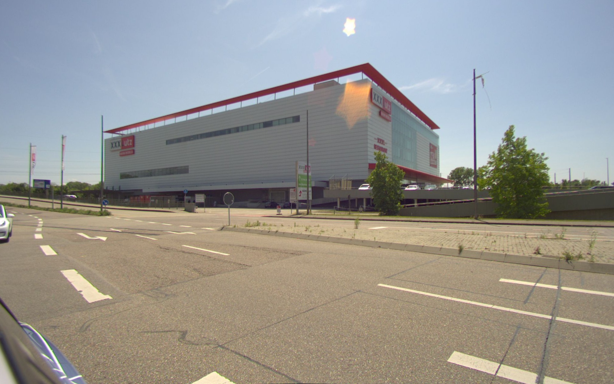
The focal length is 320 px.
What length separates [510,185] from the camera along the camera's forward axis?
25906 millimetres

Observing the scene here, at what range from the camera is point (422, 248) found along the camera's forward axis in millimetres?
9097

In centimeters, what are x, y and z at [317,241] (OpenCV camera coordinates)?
(55, 179, 1174)

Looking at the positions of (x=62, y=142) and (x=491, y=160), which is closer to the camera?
(x=491, y=160)

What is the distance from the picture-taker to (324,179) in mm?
74362

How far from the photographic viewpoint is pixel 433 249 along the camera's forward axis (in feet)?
29.4

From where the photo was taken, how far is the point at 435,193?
142 feet

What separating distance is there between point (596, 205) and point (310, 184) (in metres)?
25.9

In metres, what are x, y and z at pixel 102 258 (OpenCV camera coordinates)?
(-5.72, 1.88, 9.16)

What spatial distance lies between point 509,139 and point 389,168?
10.7m

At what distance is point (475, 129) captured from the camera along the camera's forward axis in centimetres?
2481

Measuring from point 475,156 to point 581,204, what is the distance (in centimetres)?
1064

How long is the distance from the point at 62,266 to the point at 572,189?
4524 cm

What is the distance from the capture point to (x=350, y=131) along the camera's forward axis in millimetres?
71140

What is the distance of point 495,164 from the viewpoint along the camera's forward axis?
26.2 meters

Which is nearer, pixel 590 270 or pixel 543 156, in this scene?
pixel 590 270

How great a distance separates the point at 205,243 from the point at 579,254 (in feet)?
38.7

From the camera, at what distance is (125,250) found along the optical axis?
11.0 metres

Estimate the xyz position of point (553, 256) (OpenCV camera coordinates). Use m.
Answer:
(5.91, 1.49, 7.51)

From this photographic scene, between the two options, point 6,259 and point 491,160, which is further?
point 491,160

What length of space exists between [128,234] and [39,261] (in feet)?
34.5

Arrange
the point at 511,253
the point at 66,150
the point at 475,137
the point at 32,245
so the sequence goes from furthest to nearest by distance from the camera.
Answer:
the point at 66,150 > the point at 475,137 > the point at 32,245 > the point at 511,253

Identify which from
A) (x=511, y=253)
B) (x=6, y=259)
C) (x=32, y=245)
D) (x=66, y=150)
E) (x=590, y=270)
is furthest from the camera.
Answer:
(x=66, y=150)
